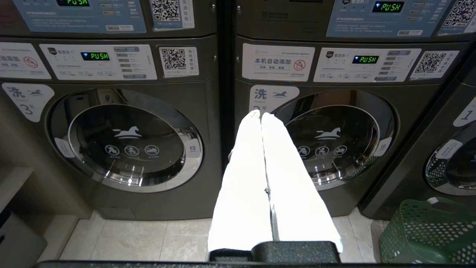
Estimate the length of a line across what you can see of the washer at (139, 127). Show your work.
Real span ≈ 63.3 cm
Endpoints: (34, 129), (219, 127)
Span in the image = √((219 − 34)² + (129 − 127)²) = 185 px
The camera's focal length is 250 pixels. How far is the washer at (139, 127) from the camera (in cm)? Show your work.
Distance from the camera = focal length × real span / span in the image = 250 × 63.3 / 185 = 85.5 cm
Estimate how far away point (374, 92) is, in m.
0.751
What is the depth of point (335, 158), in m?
0.985
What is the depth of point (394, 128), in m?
0.880
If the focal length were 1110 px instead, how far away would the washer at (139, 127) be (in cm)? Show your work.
Distance from the camera = focal length × real span / span in the image = 1110 × 63.3 / 185 = 379.8 cm
